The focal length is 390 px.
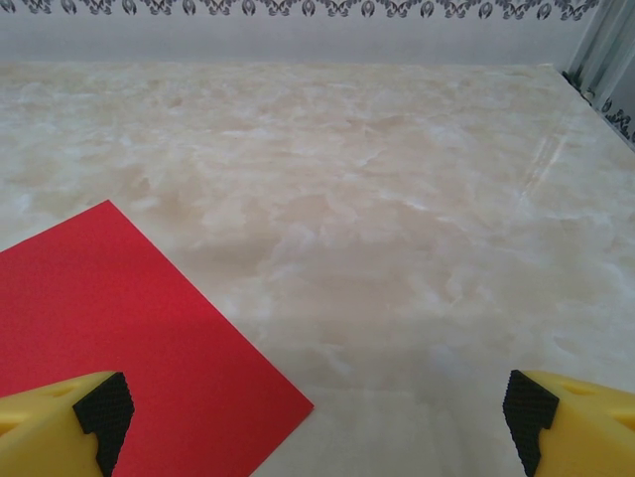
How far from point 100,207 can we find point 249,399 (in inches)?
6.46

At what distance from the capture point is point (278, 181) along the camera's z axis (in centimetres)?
27.0

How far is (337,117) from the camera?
329 millimetres

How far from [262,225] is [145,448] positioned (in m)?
0.13

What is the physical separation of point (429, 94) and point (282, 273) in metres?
0.24

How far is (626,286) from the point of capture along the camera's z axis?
215 mm

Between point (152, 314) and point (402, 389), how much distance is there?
12.7 centimetres

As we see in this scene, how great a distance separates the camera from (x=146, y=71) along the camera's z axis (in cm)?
38.2

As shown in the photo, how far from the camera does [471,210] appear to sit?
10.02 inches

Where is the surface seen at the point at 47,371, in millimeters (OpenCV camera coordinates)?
(-123, 58, 176)

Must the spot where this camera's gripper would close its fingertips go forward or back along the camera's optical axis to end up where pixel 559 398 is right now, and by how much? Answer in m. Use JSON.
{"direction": "back", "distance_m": 0.019}

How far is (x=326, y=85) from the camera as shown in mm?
367

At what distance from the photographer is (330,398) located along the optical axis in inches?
6.72

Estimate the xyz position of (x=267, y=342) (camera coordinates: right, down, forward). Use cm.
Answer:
(-2.4, 4.8, 18.8)

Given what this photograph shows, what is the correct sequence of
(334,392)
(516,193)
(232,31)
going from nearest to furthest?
(334,392) < (516,193) < (232,31)

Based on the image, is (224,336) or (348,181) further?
(348,181)

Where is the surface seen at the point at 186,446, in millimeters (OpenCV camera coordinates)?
(-53, 82, 156)

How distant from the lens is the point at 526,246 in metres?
0.23

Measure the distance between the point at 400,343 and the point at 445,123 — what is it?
21.3cm

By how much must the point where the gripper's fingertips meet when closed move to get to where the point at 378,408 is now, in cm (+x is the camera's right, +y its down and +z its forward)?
(2.6, 3.6, 7.5)

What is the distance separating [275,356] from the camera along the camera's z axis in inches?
7.24

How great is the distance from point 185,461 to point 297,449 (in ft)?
0.15

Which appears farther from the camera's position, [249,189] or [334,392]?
[249,189]

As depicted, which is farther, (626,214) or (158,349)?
(626,214)

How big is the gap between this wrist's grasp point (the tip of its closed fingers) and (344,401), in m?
0.08

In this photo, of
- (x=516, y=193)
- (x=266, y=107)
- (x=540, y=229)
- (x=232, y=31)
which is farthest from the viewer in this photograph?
(x=232, y=31)

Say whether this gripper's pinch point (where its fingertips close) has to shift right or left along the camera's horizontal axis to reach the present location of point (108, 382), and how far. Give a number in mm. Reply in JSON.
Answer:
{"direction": "left", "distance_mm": 46}
